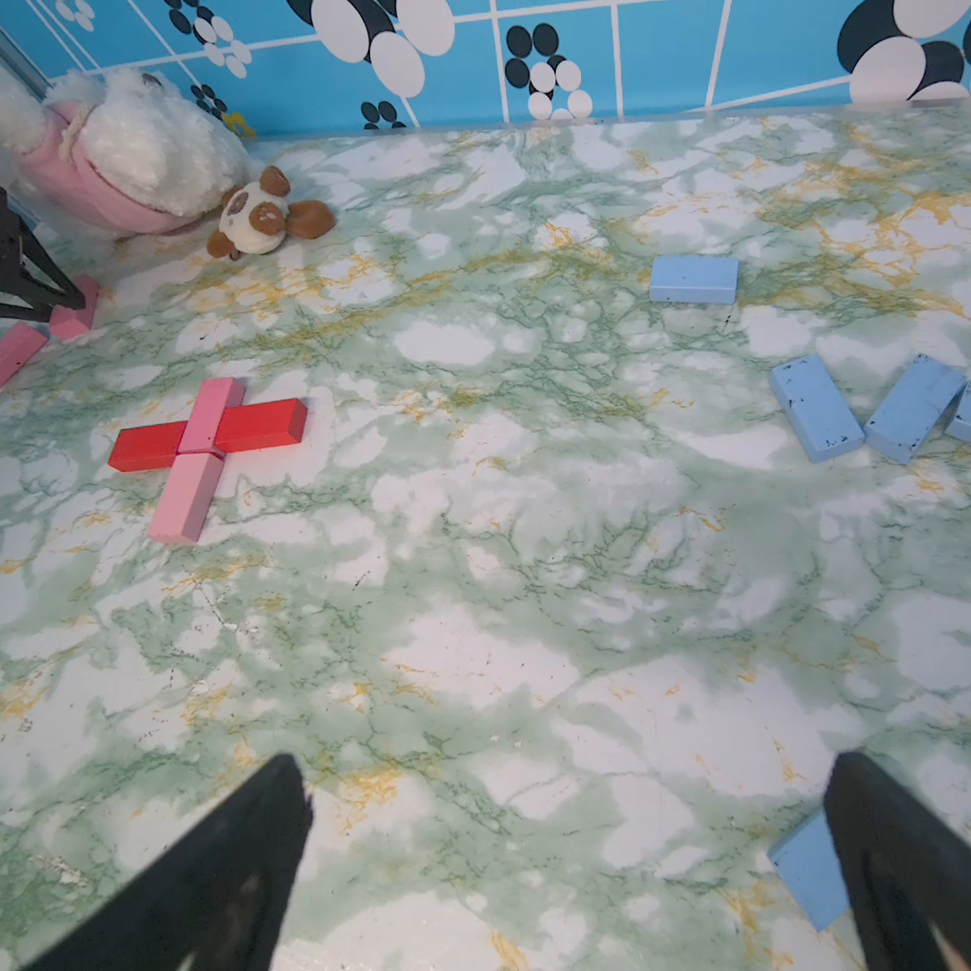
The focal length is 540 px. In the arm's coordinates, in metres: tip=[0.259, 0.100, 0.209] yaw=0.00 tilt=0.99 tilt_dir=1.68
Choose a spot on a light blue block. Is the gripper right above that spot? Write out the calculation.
Light blue block: pixel (807, 867)
Spot straight below the gripper: (617, 799)
Error right in the picture ~ 0.081 m
Error up in the picture ~ -0.023 m
Picture right, in the arm's axes = (cos(yaw), sin(yaw)) = (cos(0.00), sin(0.00)) = (1.000, 0.000)
Picture up, in the arm's axes = (-sin(yaw), cos(yaw)) = (0.000, 1.000)
Move = error right * picture right + error up * picture up = 0.081 * (1.000, 0.000) + (-0.023) * (0.000, 1.000) = (0.081, -0.023) m
New position = tip + move = (0.259, 0.100) + (0.081, -0.023) = (0.340, 0.077) m
Length of the move = sqrt(0.081**2 + (-0.023)**2) = 0.084 m
Lined up (within 0.02 m)? 0.084 >= 0.02, so no
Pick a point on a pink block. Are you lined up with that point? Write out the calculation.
Pink block: pixel (212, 415)
Spot straight below the gripper: (617, 799)
Error right in the picture ~ -0.294 m
Error up in the picture ~ 0.233 m
Picture right, in the arm's axes = (cos(yaw), sin(yaw)) = (cos(0.00), sin(0.00)) = (1.000, 0.000)
Picture up, in the arm's axes = (-sin(yaw), cos(yaw)) = (0.000, 1.000)
Move = error right * picture right + error up * picture up = -0.294 * (1.000, 0.000) + 0.233 * (0.000, 1.000) = (-0.294, 0.233) m
New position = tip + move = (0.259, 0.100) + (-0.294, 0.233) = (-0.035, 0.333) m
Length of the move = sqrt((-0.294)**2 + 0.233**2) = 0.375 m
Lined up (within 0.02 m)? 0.375 >= 0.02, so no
